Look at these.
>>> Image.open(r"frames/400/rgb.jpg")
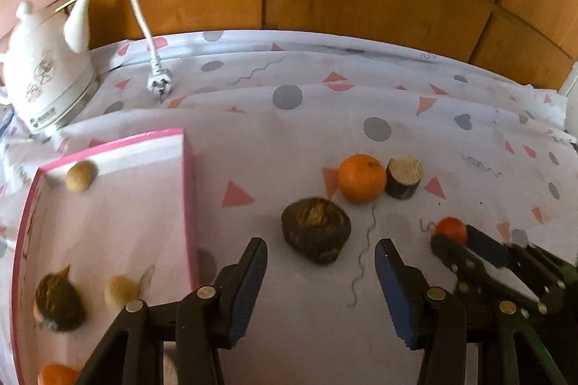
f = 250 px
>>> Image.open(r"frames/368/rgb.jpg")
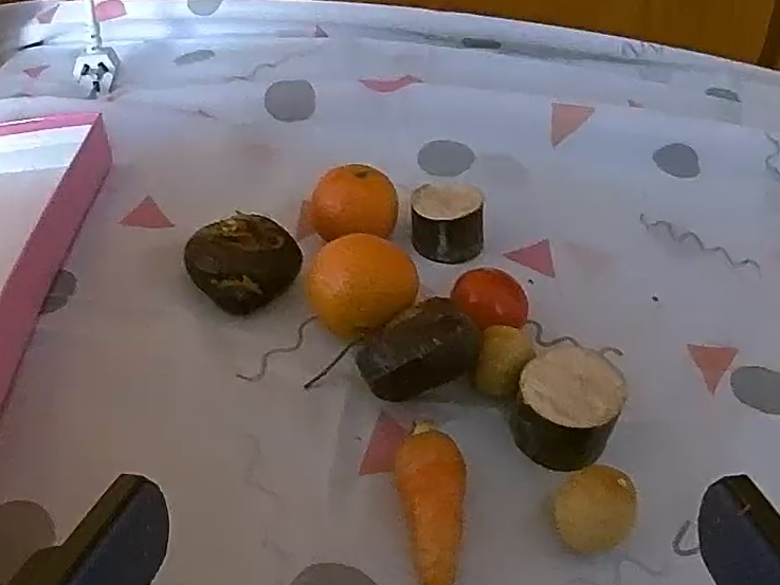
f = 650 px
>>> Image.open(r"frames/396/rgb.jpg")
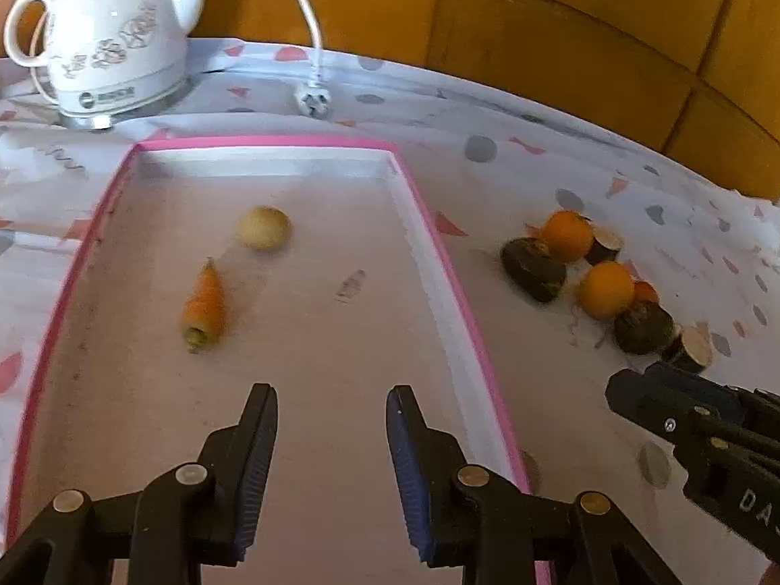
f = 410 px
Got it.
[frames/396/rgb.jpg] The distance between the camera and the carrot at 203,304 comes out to 18.1 cm.
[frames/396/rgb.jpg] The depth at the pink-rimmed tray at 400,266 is 23.8 cm.
